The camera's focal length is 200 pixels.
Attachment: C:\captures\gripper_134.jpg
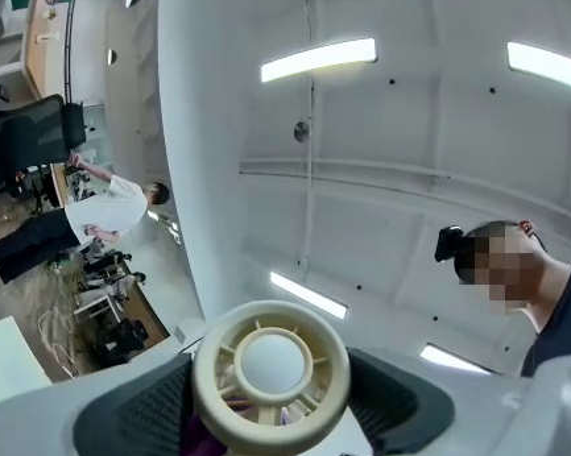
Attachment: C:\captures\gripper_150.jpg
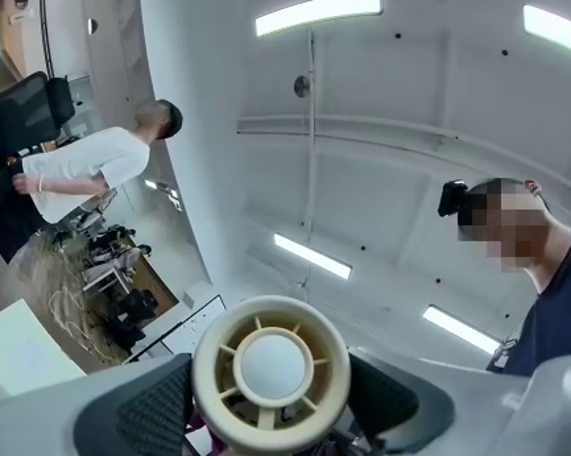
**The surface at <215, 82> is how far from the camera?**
268.0cm.

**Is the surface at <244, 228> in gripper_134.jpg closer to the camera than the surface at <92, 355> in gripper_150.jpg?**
No.

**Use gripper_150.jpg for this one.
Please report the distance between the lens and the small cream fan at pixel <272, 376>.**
6.4cm.

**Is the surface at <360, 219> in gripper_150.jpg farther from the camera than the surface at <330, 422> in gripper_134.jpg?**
Yes.

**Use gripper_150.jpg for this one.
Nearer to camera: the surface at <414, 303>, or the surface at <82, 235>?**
The surface at <414, 303>.

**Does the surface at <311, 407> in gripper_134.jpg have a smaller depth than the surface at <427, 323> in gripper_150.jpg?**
Yes.

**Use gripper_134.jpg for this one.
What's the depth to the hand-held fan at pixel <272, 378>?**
6.1cm.

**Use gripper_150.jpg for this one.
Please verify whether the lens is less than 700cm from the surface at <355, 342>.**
Yes.

